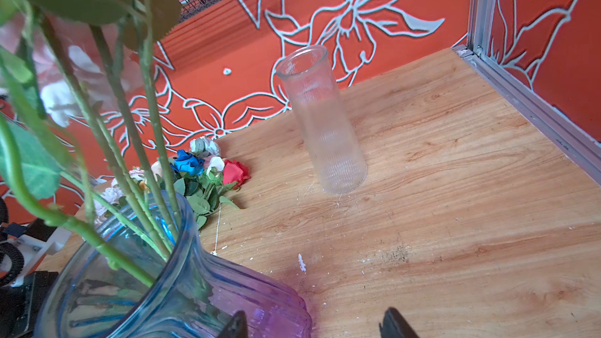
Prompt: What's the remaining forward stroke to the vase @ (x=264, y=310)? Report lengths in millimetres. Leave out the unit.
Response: 86

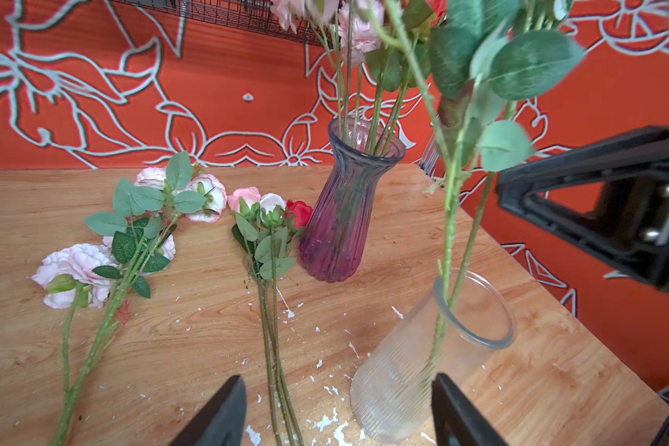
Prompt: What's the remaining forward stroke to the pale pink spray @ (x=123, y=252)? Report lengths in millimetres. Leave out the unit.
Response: 229

